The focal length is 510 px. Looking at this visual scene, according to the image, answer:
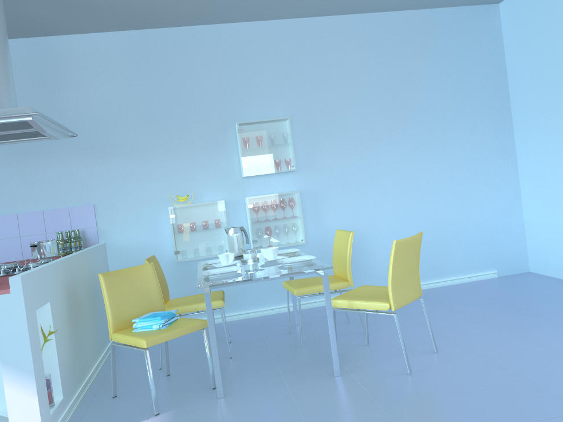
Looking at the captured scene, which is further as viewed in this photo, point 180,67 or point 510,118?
point 510,118

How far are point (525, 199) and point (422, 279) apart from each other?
1215 mm

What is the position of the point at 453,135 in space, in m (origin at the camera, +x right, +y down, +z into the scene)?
(1.57, -0.68, 4.61)

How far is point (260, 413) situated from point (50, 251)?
1751 mm

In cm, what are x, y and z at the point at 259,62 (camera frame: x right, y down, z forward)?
(-19, -127, 433)

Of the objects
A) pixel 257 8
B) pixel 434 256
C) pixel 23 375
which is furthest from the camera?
pixel 434 256

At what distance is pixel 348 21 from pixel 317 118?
905mm

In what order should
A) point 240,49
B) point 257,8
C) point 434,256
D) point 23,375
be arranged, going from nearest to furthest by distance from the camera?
point 23,375 < point 257,8 < point 240,49 < point 434,256

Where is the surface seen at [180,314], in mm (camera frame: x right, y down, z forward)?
(-654, 669, 3283)

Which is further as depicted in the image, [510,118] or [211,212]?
[510,118]

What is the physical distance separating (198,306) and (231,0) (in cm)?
227

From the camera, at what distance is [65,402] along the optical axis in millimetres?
2594

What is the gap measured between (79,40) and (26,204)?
1384 millimetres

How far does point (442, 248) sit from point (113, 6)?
337 centimetres

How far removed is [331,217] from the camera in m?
4.44

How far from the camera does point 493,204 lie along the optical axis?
15.4ft

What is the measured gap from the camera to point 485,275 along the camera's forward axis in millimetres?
4666

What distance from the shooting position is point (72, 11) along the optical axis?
11.9 feet

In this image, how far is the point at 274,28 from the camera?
4.34 meters

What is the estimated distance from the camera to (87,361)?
3.12m

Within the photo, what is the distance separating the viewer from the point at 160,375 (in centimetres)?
313

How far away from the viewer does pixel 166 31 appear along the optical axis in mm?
4207

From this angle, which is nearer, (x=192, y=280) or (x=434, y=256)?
(x=192, y=280)
